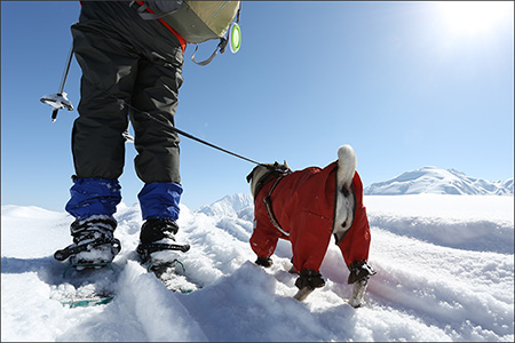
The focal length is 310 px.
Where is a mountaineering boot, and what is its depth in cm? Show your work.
Pixel: (92, 241)
Edges: (58, 260), (116, 226)
Span in pixels = √((116 − 58)² + (260 − 226)²) = 67 px
Actual span ≈ 22.2 cm
Depth = focal length × actual span / span in pixels = 310 × 22.2 / 67 = 102.7 cm
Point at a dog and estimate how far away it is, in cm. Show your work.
Pixel: (313, 220)
Edges: (275, 162), (363, 298)
Span in pixels = √((363 − 275)² + (298 − 162)²) = 162 px
Actual span ≈ 56.3 cm
Depth = focal length × actual span / span in pixels = 310 × 56.3 / 162 = 107.7 cm
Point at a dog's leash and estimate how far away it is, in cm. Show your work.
Pixel: (184, 133)
Edges: (112, 96), (259, 165)
Span in pixels = √((259 − 112)² + (165 − 96)²) = 162 px
Actual span ≈ 64.3 cm
Depth = focal length × actual span / span in pixels = 310 × 64.3 / 162 = 123.0 cm
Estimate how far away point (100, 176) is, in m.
1.084
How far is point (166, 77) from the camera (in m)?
1.273
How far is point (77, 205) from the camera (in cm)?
106.0
